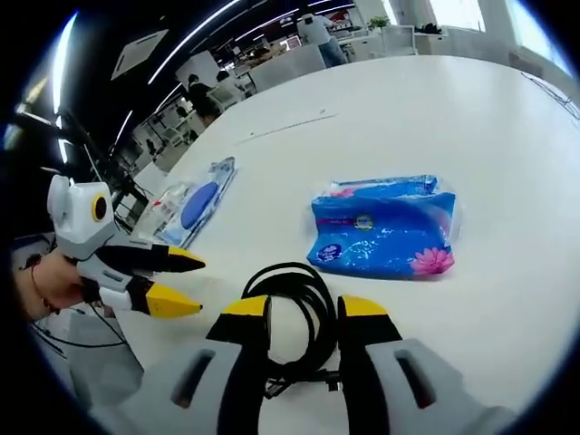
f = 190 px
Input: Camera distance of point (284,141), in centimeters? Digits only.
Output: 36.3
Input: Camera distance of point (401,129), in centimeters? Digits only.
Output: 24.9
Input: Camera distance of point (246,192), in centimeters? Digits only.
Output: 30.6
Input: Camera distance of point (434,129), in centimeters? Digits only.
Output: 22.2
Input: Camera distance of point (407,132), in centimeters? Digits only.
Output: 24.0
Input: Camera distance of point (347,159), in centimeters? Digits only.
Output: 25.5
